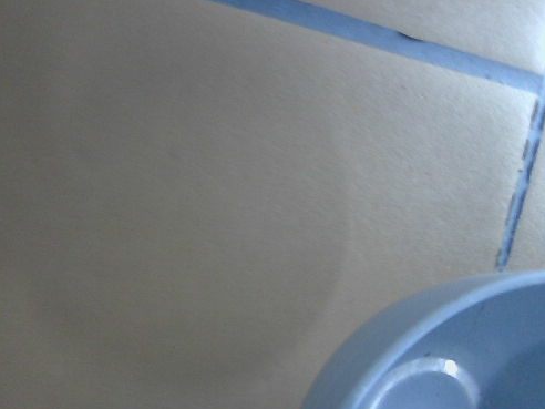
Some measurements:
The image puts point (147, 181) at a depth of 19.7 centimeters.
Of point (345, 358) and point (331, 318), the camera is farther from point (331, 318).
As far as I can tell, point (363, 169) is 24.1 centimeters from the camera.
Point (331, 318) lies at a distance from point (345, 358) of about 9.1 centimeters.
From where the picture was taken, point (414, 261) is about 26.3 centimeters away.
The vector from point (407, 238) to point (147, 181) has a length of 13.2 centimeters.
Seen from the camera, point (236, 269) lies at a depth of 22.0 centimeters.
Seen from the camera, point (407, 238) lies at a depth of 25.8 centimeters.
